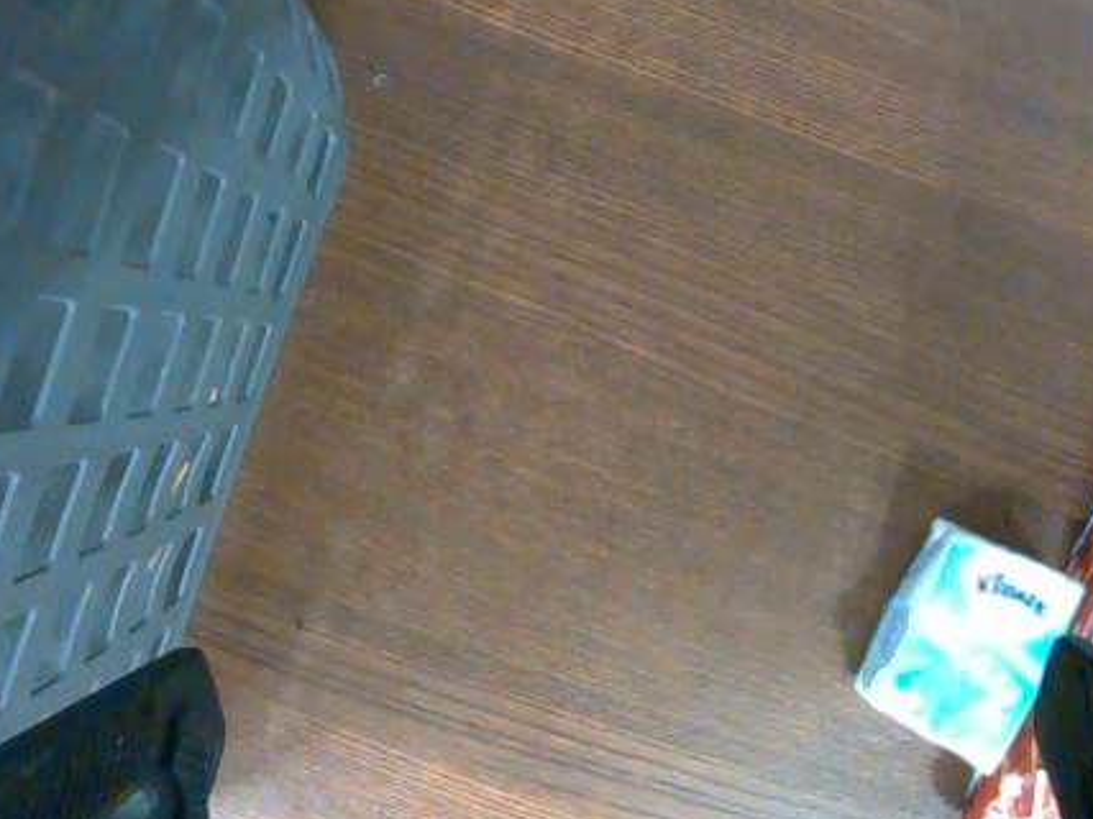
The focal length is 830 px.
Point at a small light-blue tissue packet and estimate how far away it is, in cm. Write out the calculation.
Position in the image: (981, 607)
Edge pixels: (920, 733), (1012, 550)
Size in pixels = sqrt((1012 - 920)^2 + (733 - 550)^2) = 205 px
Real size ≈ 7.3 cm
Depth = focal length * real size / size in pixels = 830 * 7.3 / 205 = 29.6 cm
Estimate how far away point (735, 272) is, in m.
0.327
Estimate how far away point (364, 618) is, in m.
0.329
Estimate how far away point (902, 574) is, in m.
0.326
